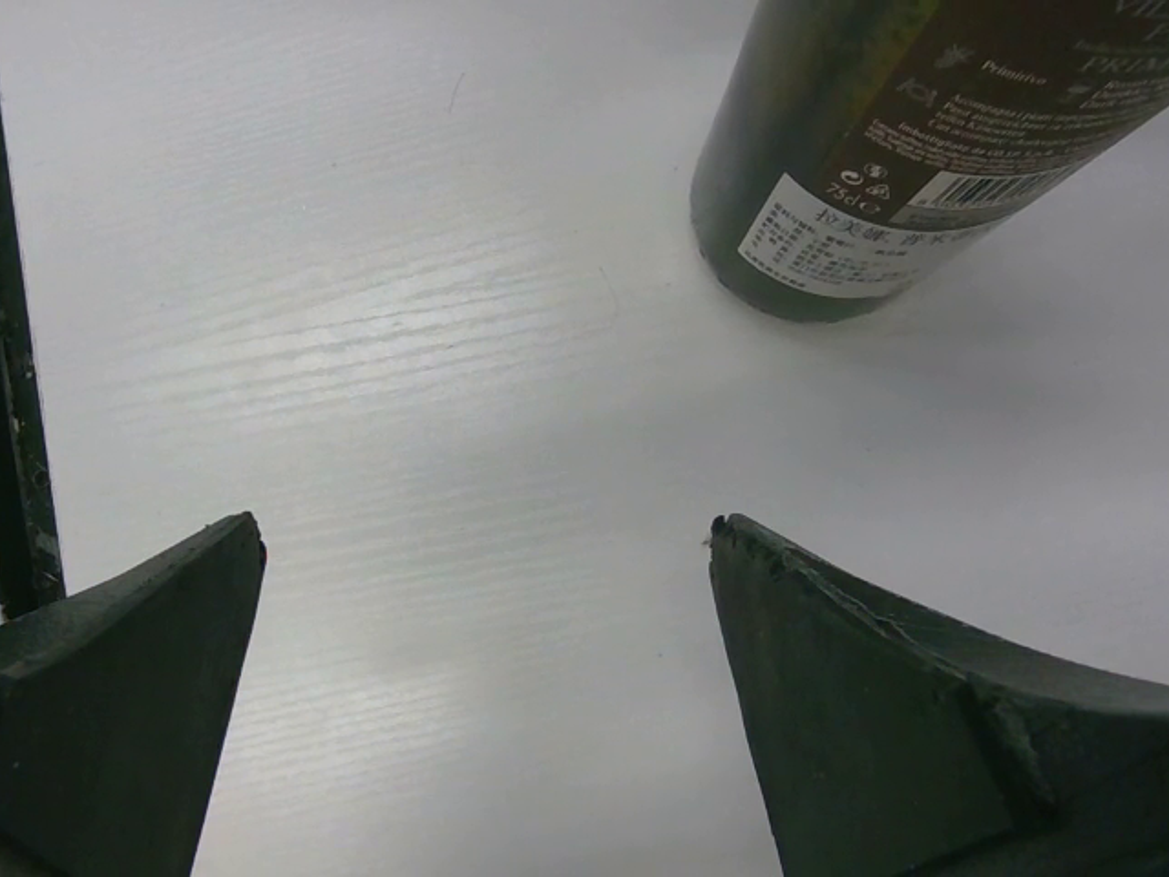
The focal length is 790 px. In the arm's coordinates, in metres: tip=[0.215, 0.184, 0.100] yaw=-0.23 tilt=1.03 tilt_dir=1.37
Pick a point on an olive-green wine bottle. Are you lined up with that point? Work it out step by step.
Olive-green wine bottle: pixel (917, 110)
Spot straight below the gripper: (502, 539)
Gap right in the image ≈ 0.073 m
Gap up in the image ≈ 0.066 m
Image right, in the arm's axes = (cos(yaw), sin(yaw)) = (cos(-0.23), sin(-0.23)) = (0.974, -0.228)
Image up, in the arm's axes = (-sin(yaw), cos(yaw)) = (0.228, 0.974)
Move = gap right × image right + gap up × image up = 0.073 × (0.974, -0.228) + 0.066 × (0.228, 0.974) = (0.086, 0.048) m
Target = tip + move = (0.215, 0.184) + (0.086, 0.048) = (0.301, 0.232) m
Distance to move = √(0.086² + 0.048²) = 0.098 m
Lined up (within 0.02 m)? 0.098 ≥ 0.02, so no
